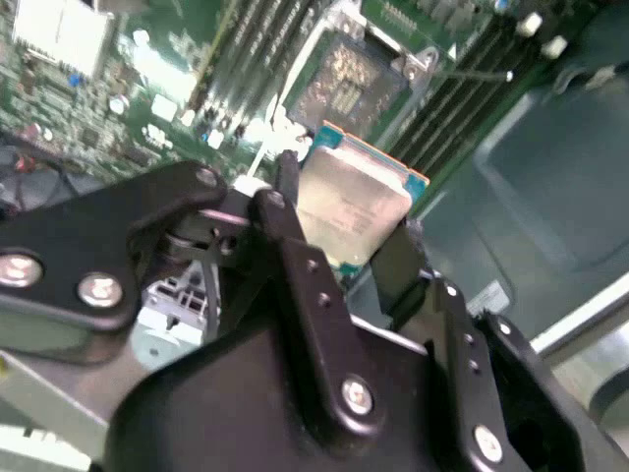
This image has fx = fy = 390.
Distance, the chip near (350, 85) to the cpu near (354, 201) (cm)? A rough figure will do. Answer in a sentence.
Answer:
Measured point to point, the chip near (350, 85) and the cpu near (354, 201) are 12 centimeters apart.
Distance of point (94, 241) from the lens (cm)? A rough figure will do. Answer in a sentence.
Answer:
Point (94, 241) is at a depth of 7 centimeters.
i need the depth for the cpu near (354, 201)
[cm] A rough figure will do. Answer in a sentence.
Answer:
The image puts the cpu near (354, 201) at a depth of 14 centimeters.
Is distance camera to the chip near (350, 85) smaller than 10 centimeters?
Answer:
Nope
Would you say point (90, 437) is behind point (413, 178), depth-wise, from the camera's view?
Answer:
Nope
Which is nearest the camera out of point (44, 124) and point (488, 304)? Answer in a sentence.
Answer:
In the depth comparison of point (44, 124) and point (488, 304), the closer one is point (488, 304).
